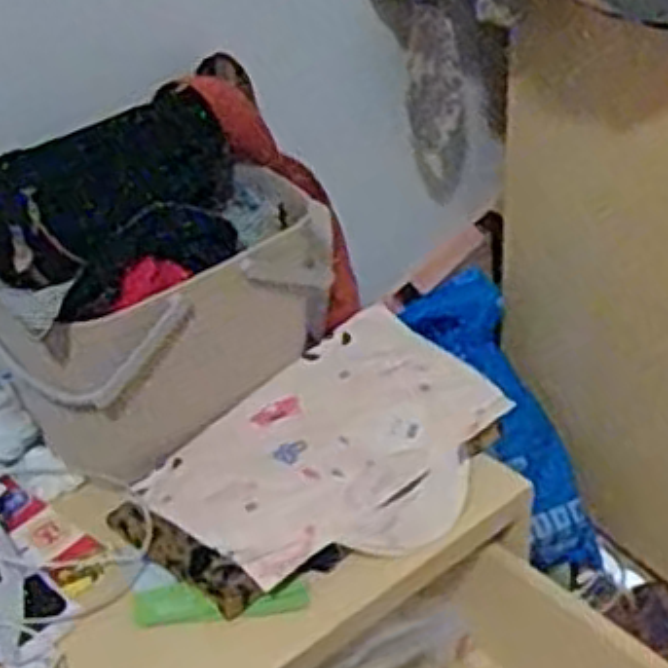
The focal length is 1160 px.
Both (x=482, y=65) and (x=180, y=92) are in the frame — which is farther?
(x=482, y=65)

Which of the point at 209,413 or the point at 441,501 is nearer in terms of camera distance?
the point at 441,501

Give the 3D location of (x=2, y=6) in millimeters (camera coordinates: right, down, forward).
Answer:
(-334, -330, 1156)

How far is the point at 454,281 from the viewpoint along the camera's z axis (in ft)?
4.280

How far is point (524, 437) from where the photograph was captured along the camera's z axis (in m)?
1.317

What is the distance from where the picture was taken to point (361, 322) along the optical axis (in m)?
1.030

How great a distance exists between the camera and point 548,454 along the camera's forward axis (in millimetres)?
1336

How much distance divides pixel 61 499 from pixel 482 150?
1.917 feet

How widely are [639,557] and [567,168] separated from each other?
0.453 meters

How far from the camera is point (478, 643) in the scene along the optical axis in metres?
0.987

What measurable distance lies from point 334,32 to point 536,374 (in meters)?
0.454

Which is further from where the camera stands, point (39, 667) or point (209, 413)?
point (209, 413)

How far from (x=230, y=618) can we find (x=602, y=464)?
24.79 inches

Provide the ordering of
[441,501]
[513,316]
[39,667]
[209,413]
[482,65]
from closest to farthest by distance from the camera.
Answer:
[39,667] → [441,501] → [209,413] → [482,65] → [513,316]

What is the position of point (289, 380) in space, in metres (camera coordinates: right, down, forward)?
(-0.039, 0.040, 0.999)

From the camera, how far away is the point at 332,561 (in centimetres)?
86.8

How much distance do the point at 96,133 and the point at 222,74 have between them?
13.2cm

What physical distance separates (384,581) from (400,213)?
55.6cm

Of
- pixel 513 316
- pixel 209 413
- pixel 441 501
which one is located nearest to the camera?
pixel 441 501

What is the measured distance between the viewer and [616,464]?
1.326m

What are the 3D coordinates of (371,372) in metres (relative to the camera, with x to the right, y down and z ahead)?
(0.031, 0.033, 0.995)

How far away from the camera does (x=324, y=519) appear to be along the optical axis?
87.4cm

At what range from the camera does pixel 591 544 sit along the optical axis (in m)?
1.352
